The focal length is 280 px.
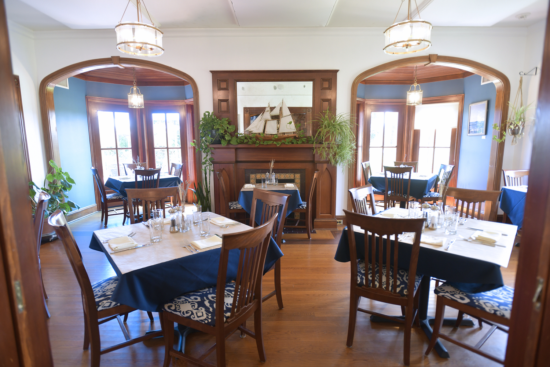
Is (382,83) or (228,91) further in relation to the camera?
(382,83)

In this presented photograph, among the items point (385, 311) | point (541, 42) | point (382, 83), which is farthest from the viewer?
point (382, 83)

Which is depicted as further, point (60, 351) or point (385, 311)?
point (385, 311)

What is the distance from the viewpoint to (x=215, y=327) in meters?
1.56

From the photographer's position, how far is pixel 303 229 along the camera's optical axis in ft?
15.5

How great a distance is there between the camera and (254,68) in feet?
14.8

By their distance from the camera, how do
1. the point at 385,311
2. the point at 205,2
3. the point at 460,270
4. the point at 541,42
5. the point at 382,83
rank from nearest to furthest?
the point at 460,270
the point at 385,311
the point at 205,2
the point at 541,42
the point at 382,83

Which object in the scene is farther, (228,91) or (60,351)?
(228,91)

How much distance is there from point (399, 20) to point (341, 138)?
1901 mm

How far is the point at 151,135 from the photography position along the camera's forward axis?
661 centimetres

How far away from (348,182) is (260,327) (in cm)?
331

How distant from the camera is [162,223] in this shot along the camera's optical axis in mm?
2191

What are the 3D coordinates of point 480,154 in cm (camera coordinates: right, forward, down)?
(404, 555, -57)

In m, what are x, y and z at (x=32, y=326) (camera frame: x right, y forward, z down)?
(-0.46, 0.54, 0.27)

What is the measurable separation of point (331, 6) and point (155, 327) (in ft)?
13.3

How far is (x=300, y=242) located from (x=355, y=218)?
2.37 metres

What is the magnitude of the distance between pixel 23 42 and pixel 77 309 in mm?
4259

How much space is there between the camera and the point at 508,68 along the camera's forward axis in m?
4.50

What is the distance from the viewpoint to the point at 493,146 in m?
4.76

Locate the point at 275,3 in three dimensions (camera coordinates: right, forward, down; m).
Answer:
(0.00, 3.55, -2.26)

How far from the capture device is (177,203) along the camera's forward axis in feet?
8.34

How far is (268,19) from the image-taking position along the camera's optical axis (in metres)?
4.05

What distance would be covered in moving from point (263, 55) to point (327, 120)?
1.47m
